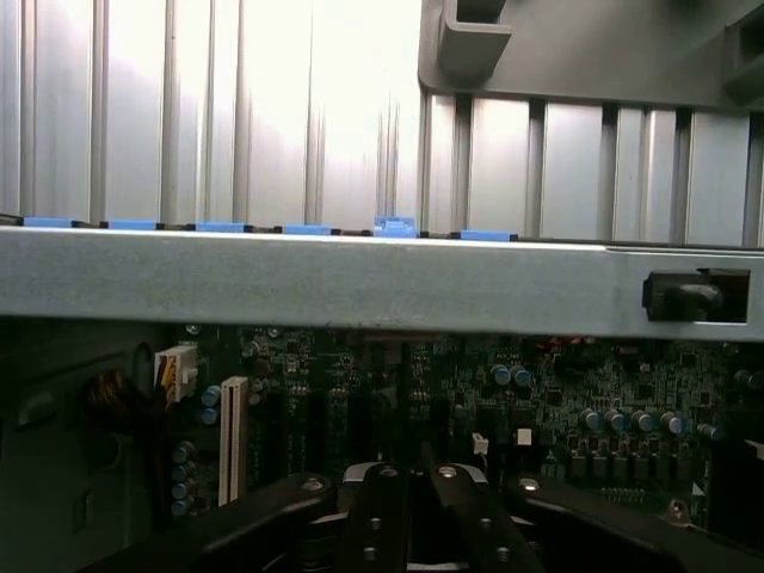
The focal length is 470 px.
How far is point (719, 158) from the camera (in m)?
0.251
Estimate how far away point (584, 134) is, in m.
0.252
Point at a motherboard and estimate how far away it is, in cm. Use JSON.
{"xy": [616, 418], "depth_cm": 22.7}
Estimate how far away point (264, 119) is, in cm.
25.3
